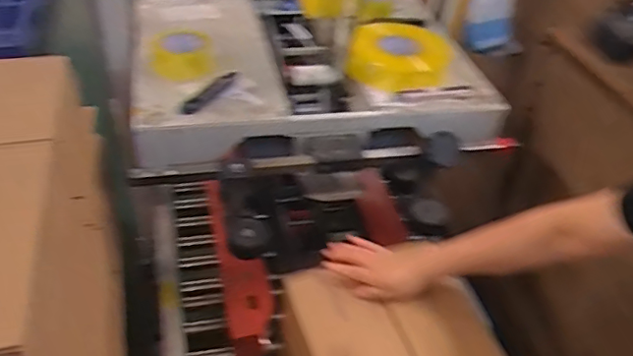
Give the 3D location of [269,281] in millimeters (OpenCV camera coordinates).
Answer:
(-107, 237, 1298)

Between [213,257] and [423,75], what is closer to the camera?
[423,75]

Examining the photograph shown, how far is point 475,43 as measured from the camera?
1.32 m

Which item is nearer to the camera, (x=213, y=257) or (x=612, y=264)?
(x=612, y=264)

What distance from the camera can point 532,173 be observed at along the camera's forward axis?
149.6 centimetres

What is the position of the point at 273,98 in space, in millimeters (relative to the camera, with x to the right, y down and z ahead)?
(-84, -156, 1115)

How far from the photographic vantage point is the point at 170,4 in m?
1.28

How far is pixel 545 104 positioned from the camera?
1375 mm

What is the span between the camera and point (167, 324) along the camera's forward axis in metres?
1.19

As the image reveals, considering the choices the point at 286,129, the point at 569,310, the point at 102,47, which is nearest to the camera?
the point at 286,129

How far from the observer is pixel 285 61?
1192mm

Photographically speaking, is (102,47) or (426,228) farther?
(102,47)

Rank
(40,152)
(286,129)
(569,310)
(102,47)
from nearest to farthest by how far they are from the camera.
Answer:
(40,152)
(286,129)
(102,47)
(569,310)

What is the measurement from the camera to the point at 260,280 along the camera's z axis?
1.24 m

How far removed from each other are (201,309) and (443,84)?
691mm

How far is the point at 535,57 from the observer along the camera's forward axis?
1.38m

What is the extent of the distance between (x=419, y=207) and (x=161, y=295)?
60.1cm

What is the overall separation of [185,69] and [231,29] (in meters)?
0.19

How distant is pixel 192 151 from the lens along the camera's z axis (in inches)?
39.44

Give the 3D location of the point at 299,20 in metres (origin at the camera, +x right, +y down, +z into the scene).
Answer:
(-0.041, -0.374, 1.344)

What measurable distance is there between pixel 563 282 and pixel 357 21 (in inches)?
29.59

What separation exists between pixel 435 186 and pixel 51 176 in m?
1.03

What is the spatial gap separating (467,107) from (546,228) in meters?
0.37
